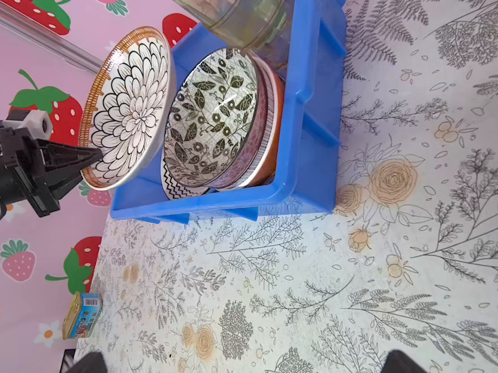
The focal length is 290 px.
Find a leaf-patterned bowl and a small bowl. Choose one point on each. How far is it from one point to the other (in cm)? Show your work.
Leaf-patterned bowl: at (213, 109), depth ≈ 29.8 cm
Small bowl: at (134, 84), depth ≈ 41.0 cm
Difference in the image plane ≈ 14.3 cm
Depth difference = 41.0 − 29.8 = 11.2 cm
Straight-line distance = √(difference in the image plane² + depth difference²) = √(14.3² + 11.2²) = 18.2 cm
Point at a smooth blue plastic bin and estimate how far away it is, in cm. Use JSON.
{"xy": [312, 49], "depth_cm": 22.7}
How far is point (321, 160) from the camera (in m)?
0.265
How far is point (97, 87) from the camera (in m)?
0.423
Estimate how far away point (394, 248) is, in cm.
23.5
